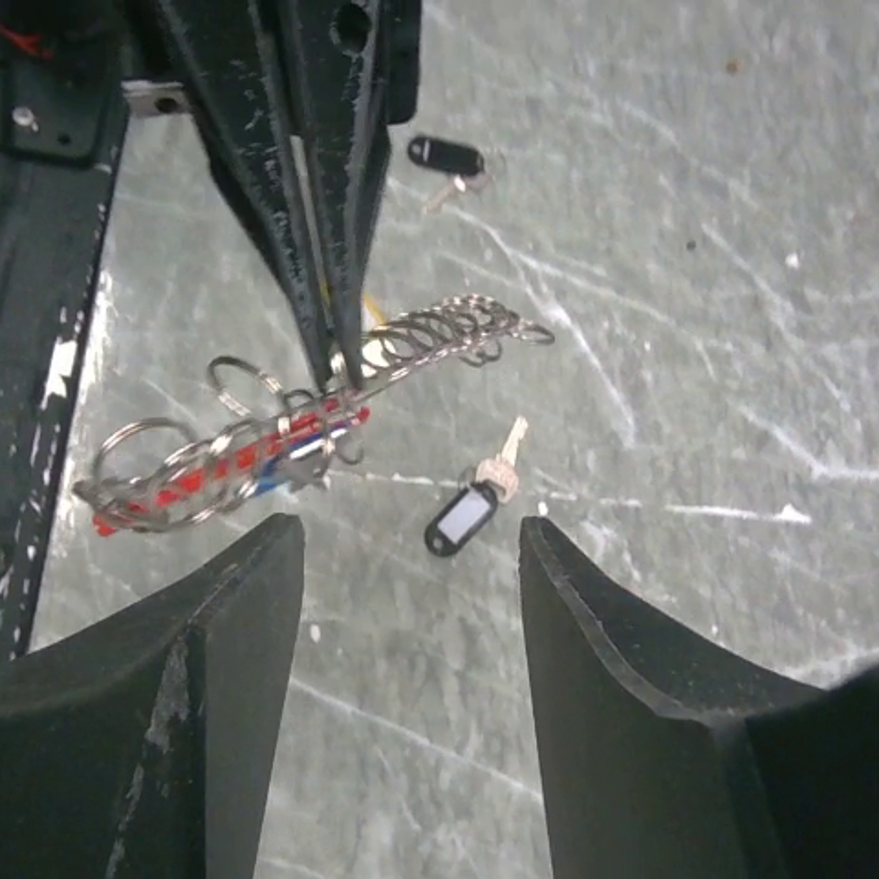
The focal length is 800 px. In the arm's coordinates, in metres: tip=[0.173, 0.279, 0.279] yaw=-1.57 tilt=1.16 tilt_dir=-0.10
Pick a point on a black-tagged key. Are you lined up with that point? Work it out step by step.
Black-tagged key: at (469, 511)
Where the gripper would land if lowered vertically: (307, 615)
Gap right in the image ≈ 0.086 m
Gap up in the image ≈ 0.057 m
Image right, in the arm's axes = (cos(yaw), sin(yaw)) = (cos(-1.57), sin(-1.57)) = (0.001, -1.000)
Image up, in the arm's axes = (-sin(yaw), cos(yaw)) = (1.000, 0.001)
Move = gap right × image right + gap up × image up = 0.086 × (0.001, -1.000) + 0.057 × (1.000, 0.001) = (0.057, -0.086) m
Target = tip + move = (0.173, 0.279) + (0.057, -0.086) = (0.230, 0.193) m
Length of the move = √(0.057² + (-0.086)²) = 0.103 m
Lined up (within 0.02 m)? 0.103 ≥ 0.02, so no
